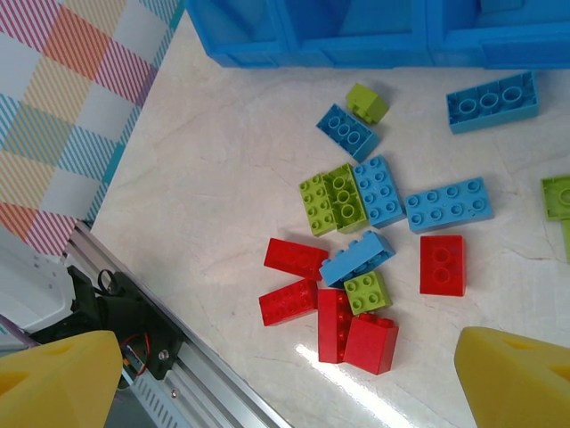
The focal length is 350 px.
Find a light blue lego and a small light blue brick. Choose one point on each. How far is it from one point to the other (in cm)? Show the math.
Light blue lego: at (461, 202), depth ≈ 28.4 cm
Small light blue brick: at (339, 125), depth ≈ 36.8 cm
Offset in the image plane ≈ 12.0 cm
Depth offset = 36.8 − 28.4 = 8.4 cm
Distance = √(offset in the image plane² + depth offset²) = √(12.0² + 8.4²) = 14.6 cm
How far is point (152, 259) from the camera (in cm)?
53.5
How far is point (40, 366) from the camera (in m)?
0.070
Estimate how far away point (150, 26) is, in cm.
68.8
